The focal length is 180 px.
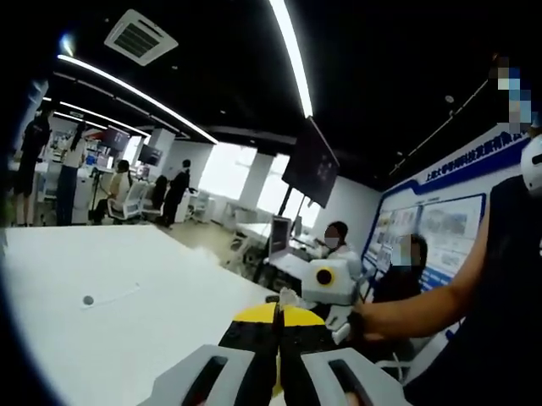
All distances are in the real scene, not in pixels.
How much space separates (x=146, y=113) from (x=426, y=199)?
676.2cm

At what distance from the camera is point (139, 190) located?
6.826ft

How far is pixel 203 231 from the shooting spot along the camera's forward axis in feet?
13.362

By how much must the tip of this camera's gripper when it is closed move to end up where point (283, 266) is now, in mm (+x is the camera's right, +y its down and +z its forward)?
(18, 191, 800)

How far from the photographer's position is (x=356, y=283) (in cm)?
22.5

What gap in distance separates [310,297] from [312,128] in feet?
2.683

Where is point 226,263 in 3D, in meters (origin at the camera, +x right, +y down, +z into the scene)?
(-0.896, 0.710, 2.844)

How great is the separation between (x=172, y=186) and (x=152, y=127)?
3851 millimetres

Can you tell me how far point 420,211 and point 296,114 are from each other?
103.31 inches

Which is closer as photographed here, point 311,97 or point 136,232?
point 136,232

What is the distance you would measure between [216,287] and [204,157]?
5632mm

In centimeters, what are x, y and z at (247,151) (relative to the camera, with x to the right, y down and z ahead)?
(-100.9, -214.2, 520.2)

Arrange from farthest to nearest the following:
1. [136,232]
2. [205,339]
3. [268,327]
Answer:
[136,232] > [205,339] > [268,327]

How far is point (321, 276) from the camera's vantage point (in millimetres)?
229

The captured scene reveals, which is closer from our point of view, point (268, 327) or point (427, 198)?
point (268, 327)

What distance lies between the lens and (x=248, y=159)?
5171 mm

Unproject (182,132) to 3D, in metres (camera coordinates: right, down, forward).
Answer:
(-3.373, -3.060, 4.958)

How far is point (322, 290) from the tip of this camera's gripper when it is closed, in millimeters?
127

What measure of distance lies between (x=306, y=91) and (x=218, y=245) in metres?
3.140

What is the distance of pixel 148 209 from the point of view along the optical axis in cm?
243.5

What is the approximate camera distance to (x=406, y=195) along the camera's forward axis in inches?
105.26

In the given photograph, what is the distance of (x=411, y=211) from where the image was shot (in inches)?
90.34

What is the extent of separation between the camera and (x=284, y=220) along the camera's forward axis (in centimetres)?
109.1

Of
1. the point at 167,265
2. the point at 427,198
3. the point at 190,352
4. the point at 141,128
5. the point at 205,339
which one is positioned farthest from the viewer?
the point at 141,128

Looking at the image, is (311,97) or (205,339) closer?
(205,339)

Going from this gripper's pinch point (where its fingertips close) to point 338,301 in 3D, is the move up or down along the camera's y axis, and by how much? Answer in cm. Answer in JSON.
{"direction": "down", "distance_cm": 5.9}

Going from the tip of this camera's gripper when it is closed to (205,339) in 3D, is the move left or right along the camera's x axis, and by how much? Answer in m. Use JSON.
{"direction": "left", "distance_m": 0.202}
